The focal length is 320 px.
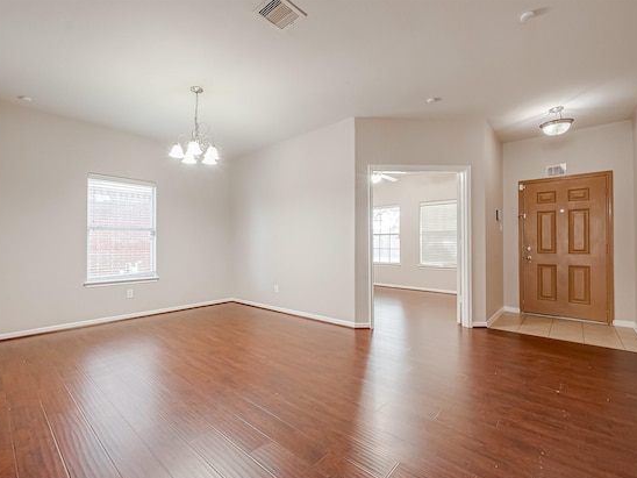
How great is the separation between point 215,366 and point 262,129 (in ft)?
10.9

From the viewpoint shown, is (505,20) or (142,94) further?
(142,94)

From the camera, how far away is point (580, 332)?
4.37 meters

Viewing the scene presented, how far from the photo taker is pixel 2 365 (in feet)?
9.31

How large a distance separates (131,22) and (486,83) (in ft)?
10.9

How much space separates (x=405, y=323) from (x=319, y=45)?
3.63m

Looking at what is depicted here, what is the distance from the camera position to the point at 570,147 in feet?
16.6

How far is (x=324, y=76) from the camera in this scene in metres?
3.23

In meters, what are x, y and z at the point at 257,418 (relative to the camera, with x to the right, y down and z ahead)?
(-0.40, 1.18, 2.09)

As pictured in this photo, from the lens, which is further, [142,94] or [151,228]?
[151,228]

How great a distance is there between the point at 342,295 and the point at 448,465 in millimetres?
2828

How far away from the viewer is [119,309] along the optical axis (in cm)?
458

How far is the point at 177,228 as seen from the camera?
5340 millimetres

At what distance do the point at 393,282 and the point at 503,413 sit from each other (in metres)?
6.01

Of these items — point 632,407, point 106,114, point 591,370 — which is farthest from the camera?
point 106,114

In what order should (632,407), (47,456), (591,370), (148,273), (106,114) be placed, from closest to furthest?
(47,456)
(632,407)
(591,370)
(106,114)
(148,273)

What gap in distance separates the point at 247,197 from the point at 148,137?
1853mm

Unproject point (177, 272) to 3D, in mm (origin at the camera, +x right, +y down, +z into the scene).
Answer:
(-2401, 573, 5328)

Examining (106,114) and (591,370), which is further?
(106,114)

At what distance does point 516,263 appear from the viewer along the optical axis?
547 centimetres

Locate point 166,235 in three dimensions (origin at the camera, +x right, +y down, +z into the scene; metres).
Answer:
(-2.51, -0.06, 5.18)

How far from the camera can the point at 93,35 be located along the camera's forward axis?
248 centimetres

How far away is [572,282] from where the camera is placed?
16.5ft
